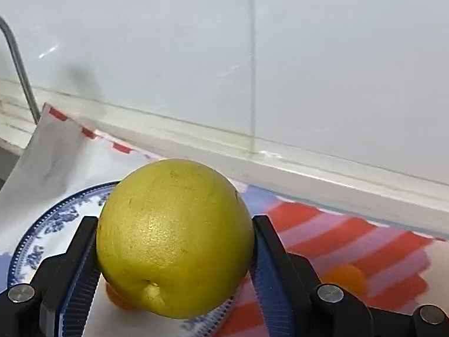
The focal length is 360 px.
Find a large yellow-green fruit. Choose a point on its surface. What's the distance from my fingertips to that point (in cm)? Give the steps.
Where the fingertips would meet: at (177, 227), depth ≈ 12.9 cm
Large yellow-green fruit: at (174, 227), depth ≈ 8.8 cm
Ahead = object depth − fingertip depth = 8.8 − 12.9 = -4.1 cm
Right of the fingertips ≈ -0.1 cm
Down from the fingertips ≈ -1.2 cm
Straight-line distance = √(ahead² + right² + down²) = √((-4.1)² + (-0.1)² + (-1.2)²) = 4.3 cm
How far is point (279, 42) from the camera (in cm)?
29.7
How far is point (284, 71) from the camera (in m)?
0.309
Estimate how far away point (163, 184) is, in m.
0.097
